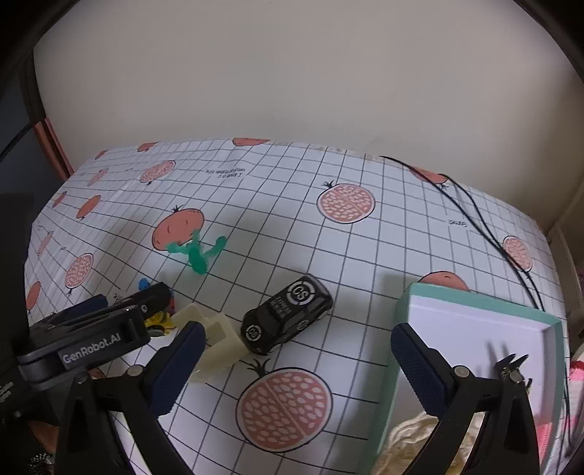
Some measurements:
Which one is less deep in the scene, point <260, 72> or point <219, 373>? Point <219, 373>
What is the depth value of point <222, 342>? 132mm
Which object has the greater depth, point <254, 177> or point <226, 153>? Point <226, 153>
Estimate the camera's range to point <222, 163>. 307mm
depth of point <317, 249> 210mm
